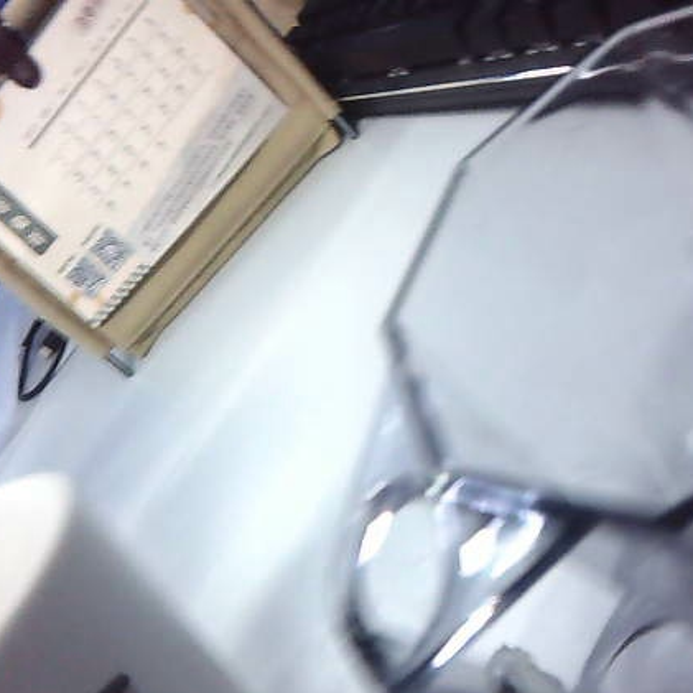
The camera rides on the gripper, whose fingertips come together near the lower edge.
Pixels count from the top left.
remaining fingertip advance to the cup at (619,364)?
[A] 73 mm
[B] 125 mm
[B]
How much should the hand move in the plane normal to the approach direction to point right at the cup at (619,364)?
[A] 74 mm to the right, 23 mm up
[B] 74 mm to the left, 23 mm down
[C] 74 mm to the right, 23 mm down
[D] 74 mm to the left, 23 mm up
[C]
